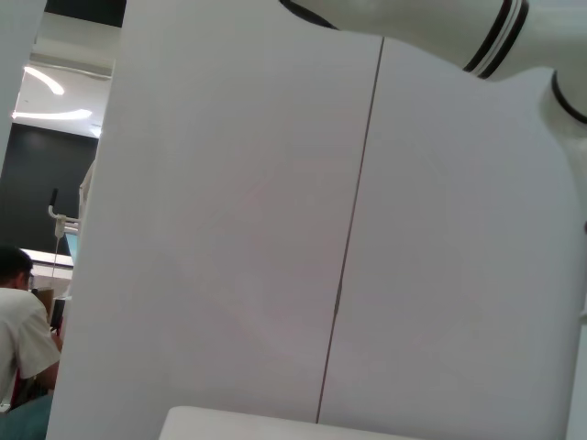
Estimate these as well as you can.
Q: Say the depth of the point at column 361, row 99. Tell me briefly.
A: 79.4 cm.
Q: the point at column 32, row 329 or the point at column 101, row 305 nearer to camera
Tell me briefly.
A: The nearer one is the point at column 101, row 305.
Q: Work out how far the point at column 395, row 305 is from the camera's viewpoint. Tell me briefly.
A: About 80.1 cm.
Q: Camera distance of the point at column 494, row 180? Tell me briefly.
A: Looks like 81.2 cm.
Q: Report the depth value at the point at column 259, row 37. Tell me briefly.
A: Roughly 78.4 cm from the viewpoint.
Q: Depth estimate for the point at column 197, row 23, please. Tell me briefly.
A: About 78.0 cm.
